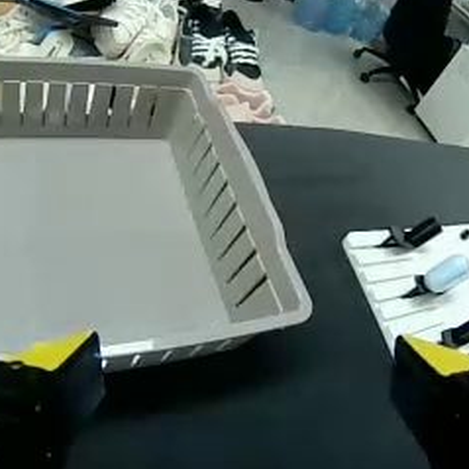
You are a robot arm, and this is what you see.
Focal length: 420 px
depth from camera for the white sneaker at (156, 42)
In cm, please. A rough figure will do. 82 cm
